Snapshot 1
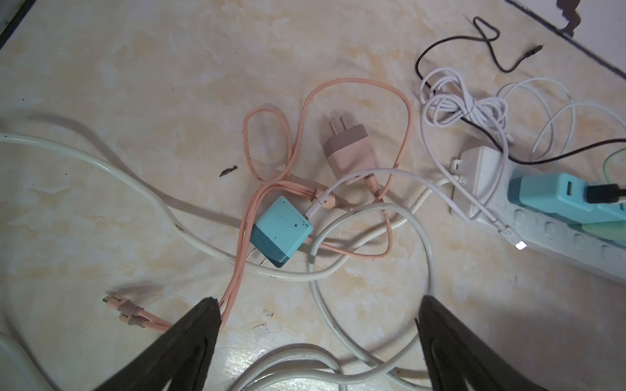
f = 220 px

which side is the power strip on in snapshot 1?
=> right
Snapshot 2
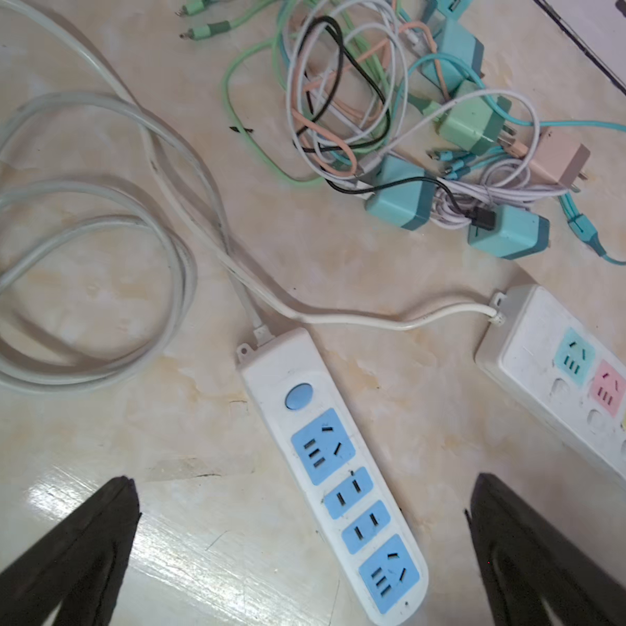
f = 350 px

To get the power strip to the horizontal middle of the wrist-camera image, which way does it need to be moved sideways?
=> left
